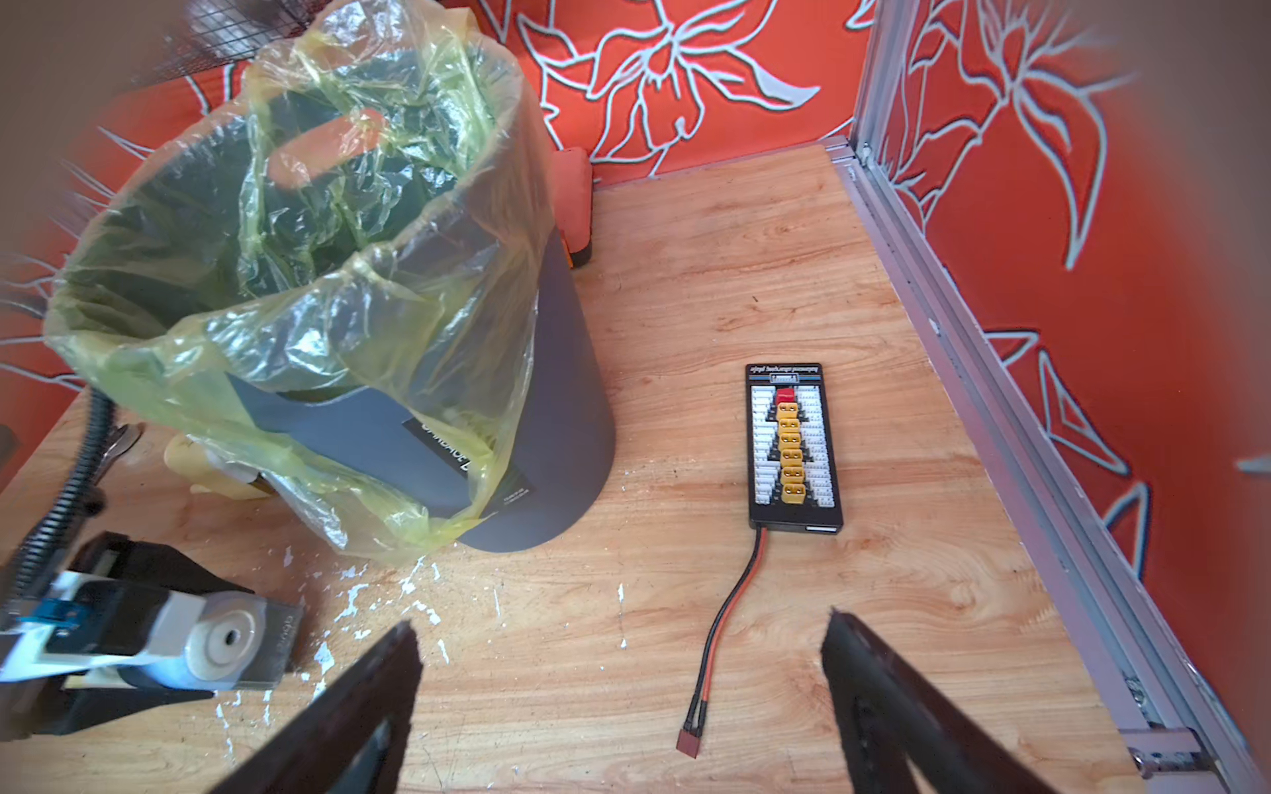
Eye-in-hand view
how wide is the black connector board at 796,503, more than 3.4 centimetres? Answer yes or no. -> yes
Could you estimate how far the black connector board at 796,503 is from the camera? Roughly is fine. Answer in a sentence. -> Looking through the camera, the black connector board at 796,503 is about 14 inches away.
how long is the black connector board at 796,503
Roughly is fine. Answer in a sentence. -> In real life, the black connector board at 796,503 is about 6 inches long.
